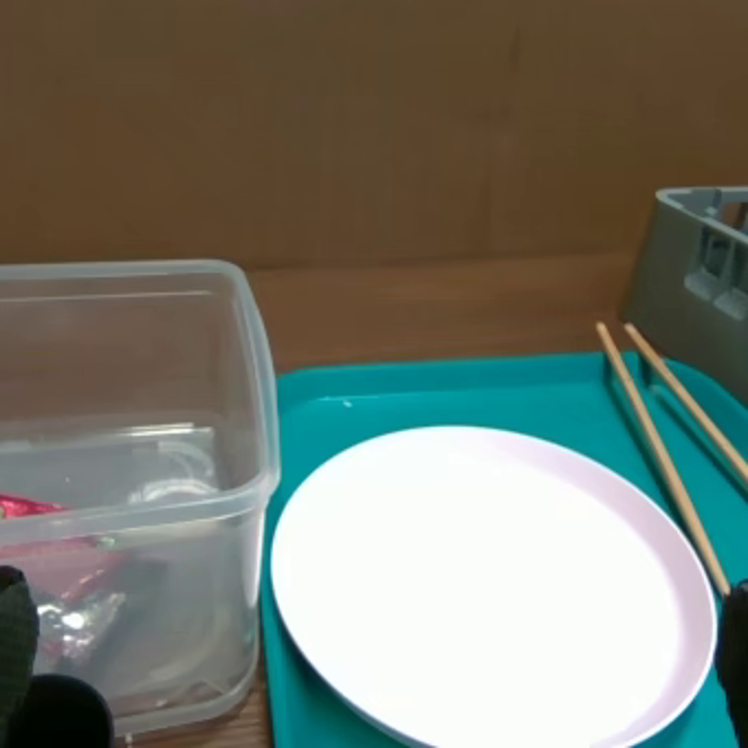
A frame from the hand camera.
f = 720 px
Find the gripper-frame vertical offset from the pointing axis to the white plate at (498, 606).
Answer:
Down by 16.0 centimetres
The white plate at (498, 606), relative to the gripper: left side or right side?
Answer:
Right
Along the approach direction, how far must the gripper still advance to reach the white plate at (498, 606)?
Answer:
15.7 centimetres
